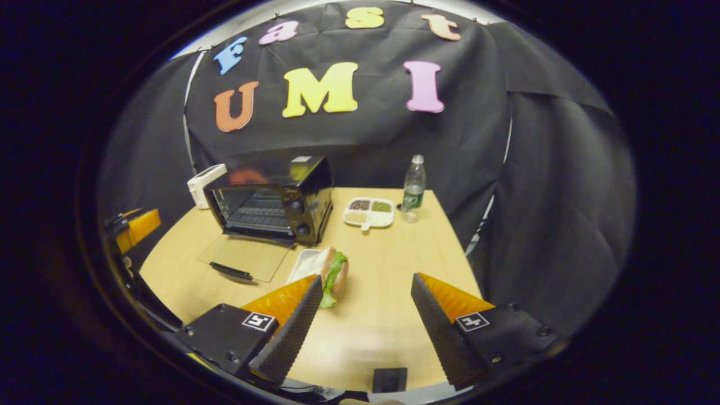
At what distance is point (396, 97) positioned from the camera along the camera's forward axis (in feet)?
2.025

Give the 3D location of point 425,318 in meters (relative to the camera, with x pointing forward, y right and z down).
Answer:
(0.097, 0.043, 0.087)

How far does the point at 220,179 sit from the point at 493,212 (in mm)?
1178

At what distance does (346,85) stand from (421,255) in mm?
777

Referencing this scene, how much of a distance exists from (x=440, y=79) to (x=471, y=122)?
25.5 cm

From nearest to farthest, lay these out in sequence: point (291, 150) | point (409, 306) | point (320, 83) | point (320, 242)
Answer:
point (409, 306) → point (320, 242) → point (320, 83) → point (291, 150)

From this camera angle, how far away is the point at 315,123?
0.707 m

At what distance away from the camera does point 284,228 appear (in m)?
0.485

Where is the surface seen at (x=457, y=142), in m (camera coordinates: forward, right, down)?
(0.677, 0.416, -0.320)

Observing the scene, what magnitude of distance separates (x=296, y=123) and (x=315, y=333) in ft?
2.810

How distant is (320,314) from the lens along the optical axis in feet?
0.935

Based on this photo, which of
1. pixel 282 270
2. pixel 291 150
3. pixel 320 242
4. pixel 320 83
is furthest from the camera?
pixel 291 150

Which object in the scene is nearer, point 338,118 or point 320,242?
point 320,242

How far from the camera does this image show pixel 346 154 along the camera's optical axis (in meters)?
0.776

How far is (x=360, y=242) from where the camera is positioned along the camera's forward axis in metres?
0.478

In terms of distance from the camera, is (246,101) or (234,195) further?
(246,101)

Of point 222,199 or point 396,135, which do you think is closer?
point 222,199

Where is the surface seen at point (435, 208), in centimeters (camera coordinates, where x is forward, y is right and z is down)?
(61.6, 25.8, 1.2)

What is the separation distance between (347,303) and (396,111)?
30.05 inches

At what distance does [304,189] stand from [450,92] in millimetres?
735

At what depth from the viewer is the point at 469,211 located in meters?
0.853

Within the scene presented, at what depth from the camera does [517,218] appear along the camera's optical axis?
0.577m

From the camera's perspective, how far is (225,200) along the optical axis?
1.503ft
